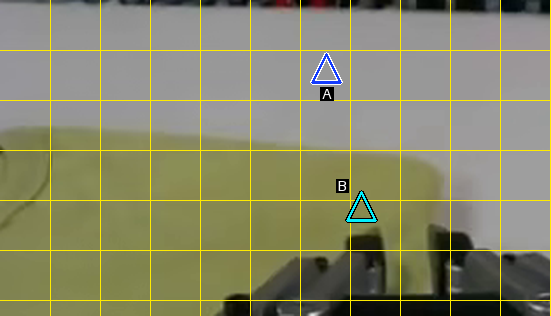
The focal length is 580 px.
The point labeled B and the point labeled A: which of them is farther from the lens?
The farther one is the point labeled A.
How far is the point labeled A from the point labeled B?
Estimated: 17.2 cm.
